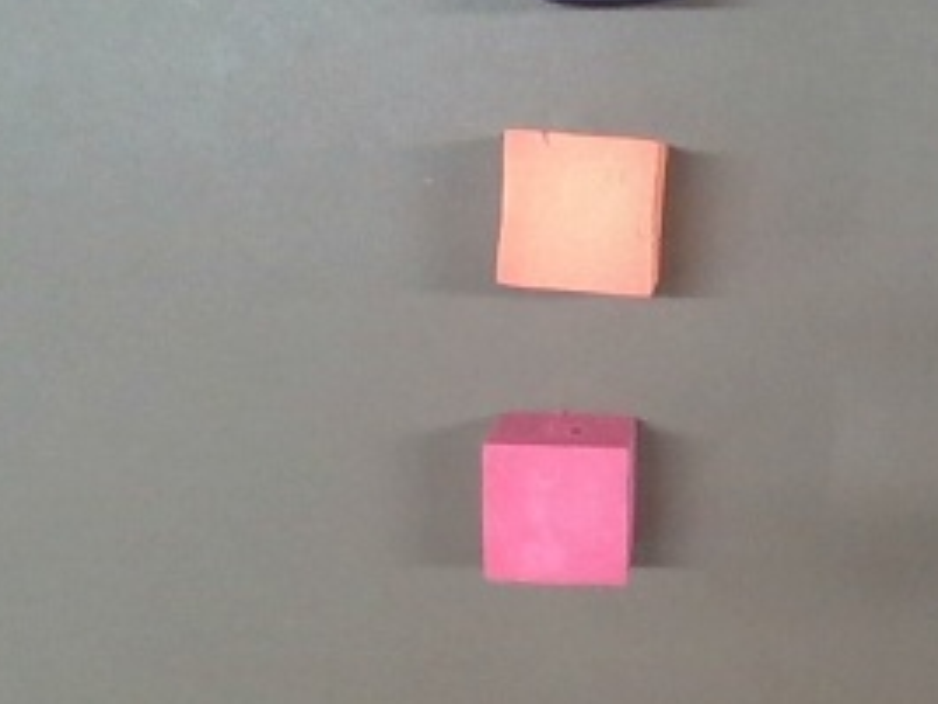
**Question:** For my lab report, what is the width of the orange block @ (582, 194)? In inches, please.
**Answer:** About 2.4 in.

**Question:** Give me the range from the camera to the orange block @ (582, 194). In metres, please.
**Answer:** About 0.528 m.

